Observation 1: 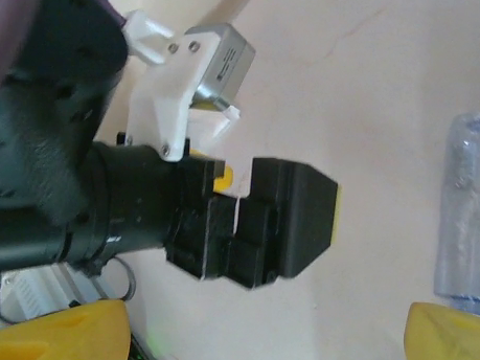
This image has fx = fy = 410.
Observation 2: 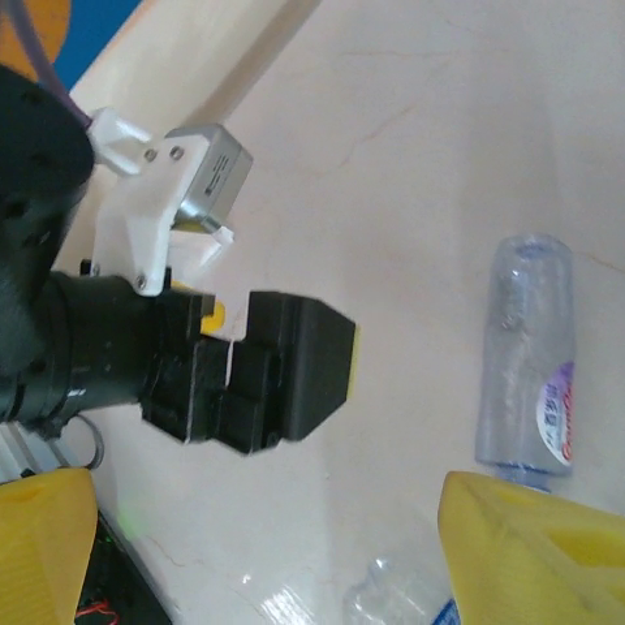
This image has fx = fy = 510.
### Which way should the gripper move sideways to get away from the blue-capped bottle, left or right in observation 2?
left

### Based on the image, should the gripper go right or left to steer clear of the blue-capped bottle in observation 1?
left

